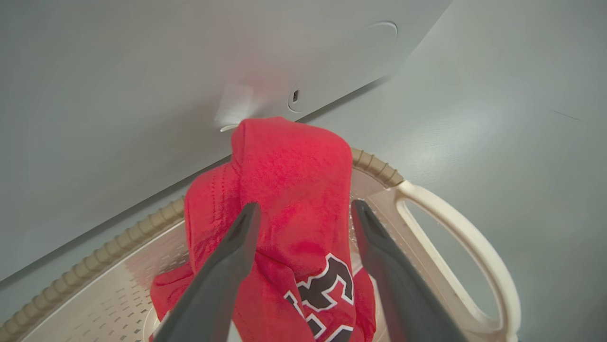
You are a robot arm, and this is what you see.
When you look at this photo, can you tell me which of the two, the point at (372, 149) or the point at (192, 200), is positioned farther away from the camera that took it? Answer: the point at (372, 149)
Find the real distance, not the image one, between the point at (372, 149) and the point at (192, 200). Answer: 266 millimetres
Taking the point at (208, 222) as the closer one, how much farther is the point at (405, 220)? Answer: 24 millimetres
If you measured straight from the point at (378, 168) to the point at (208, 222) with a ruler, what would you get? Answer: 94 millimetres
What's the depth of the point at (378, 168) in this frame? Answer: 126 millimetres
What's the depth to the point at (194, 226)? Answer: 115 millimetres
If you stretched a string from the point at (213, 225) straight to the point at (194, 226), how long would it be? Answer: 9 millimetres
